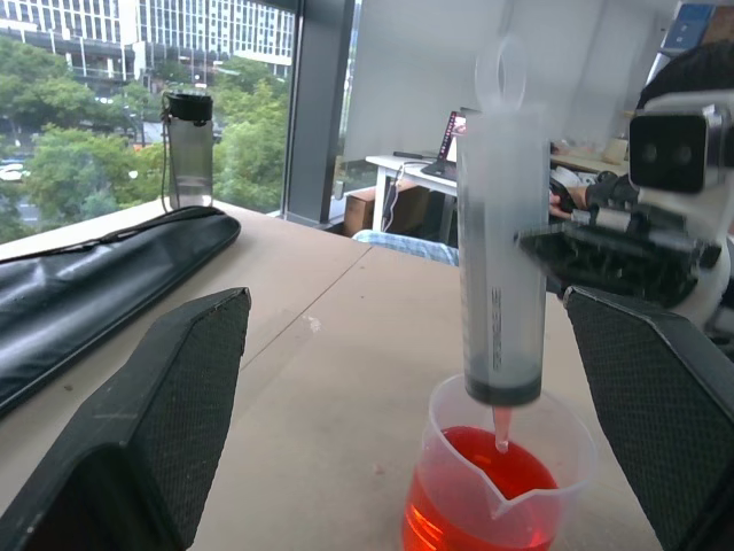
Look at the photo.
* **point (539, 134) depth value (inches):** 8.3
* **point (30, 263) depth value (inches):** 17.1
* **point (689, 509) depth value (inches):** 2.5
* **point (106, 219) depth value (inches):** 24.1
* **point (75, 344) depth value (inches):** 14.1
